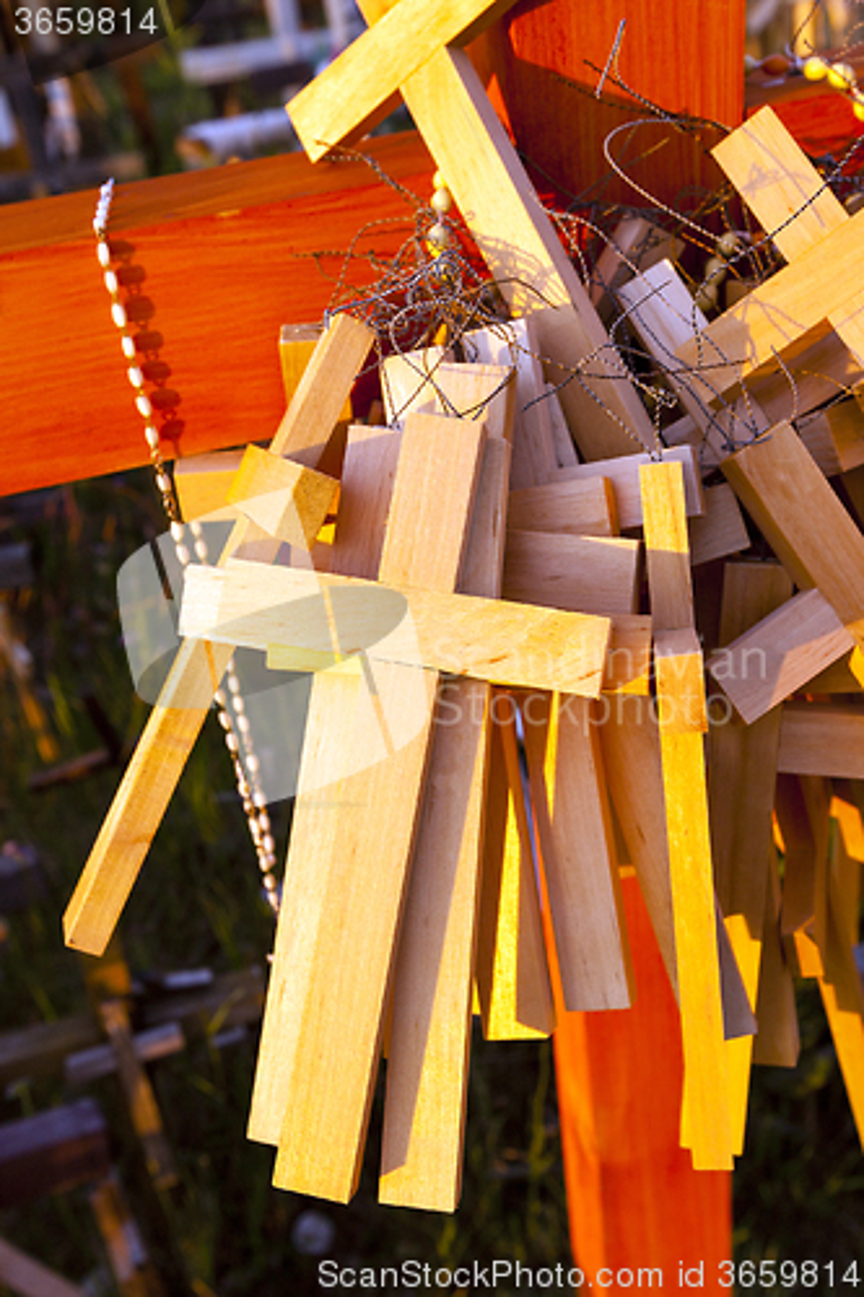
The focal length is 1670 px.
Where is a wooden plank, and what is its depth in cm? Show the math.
Location: (442, 888)
Edges: (411, 1199), (489, 374)
Size in pixels = √((489 − 411)² + (1199 − 374)²) = 829 px
True size ≈ 19.8 cm
Distance from the camera = focal length × true size ÷ size in pixels = 1670 × 19.8 ÷ 829 = 39.9 cm
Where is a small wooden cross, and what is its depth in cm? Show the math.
Location: (203, 665)
Edges: (79, 945), (354, 322)
Size in pixels = √((354 − 79)² + (945 − 322)²) = 681 px
True size ≈ 16.7 cm
Distance from the camera = focal length × true size ÷ size in pixels = 1670 × 16.7 ÷ 681 = 41.0 cm
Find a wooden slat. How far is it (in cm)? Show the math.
Location: (359, 859)
Edges: (297, 1186), (444, 424)
Size in pixels = √((444 − 297)² + (1186 − 424)²) = 776 px
True size ≈ 18.4 cm
Distance from the camera = focal length × true size ÷ size in pixels = 1670 × 18.4 ÷ 776 = 39.6 cm
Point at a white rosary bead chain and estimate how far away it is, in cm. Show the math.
Location: (182, 553)
Edges: (99, 190), (276, 911)
Size in pixels = √((276 − 99)² + (911 − 190)²) = 742 px
True size ≈ 21.8 cm
Distance from the camera = focal length × true size ÷ size in pixels = 1670 × 21.8 ÷ 742 = 49.1 cm
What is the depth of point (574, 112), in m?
0.466
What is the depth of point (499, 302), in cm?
45.4
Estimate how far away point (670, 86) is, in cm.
46.3
